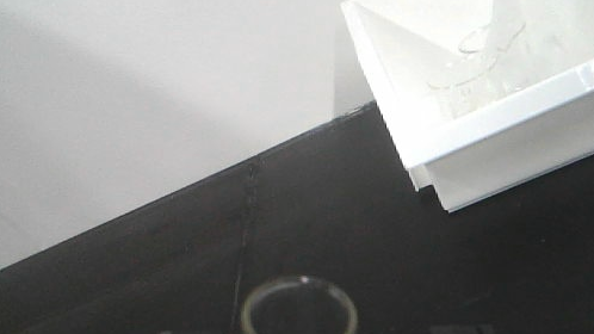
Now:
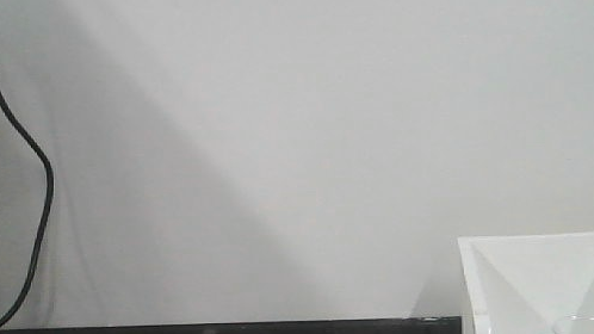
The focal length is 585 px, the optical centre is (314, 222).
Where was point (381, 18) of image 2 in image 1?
out of view
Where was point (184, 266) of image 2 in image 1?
[84, 158]
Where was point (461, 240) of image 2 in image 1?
[343, 4]
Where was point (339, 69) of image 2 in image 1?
out of view
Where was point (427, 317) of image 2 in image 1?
[351, 110]
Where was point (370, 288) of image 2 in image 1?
[282, 102]
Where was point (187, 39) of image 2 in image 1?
out of view
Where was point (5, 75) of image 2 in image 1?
out of view
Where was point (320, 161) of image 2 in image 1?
out of view
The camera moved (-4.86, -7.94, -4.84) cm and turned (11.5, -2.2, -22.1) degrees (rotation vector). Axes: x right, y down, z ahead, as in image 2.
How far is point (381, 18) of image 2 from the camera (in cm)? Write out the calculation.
Match in image 1: out of view, so can't triangulate
Depth ≈ 59.3 cm
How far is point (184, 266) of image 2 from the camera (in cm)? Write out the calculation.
Match in image 1: (84, 158)
Lens distortion: small
Corrected for the turn = (84, 158) rotated by (-11.5, 2.2, 22.1) degrees = (130, 198)
Parallax in y = 198 - 266 = -68 px
Pixels from centre = 198 - 222 = -24 px
Depth = (focal length × move down - pixels from centre × move ahead) / parallax = (585 × (-7.94) - (-24) × (-4.84)) / (-68) = (-4644.9 - 116.16) / (-68) = -4761.06 / (-68) = 70.0 cm
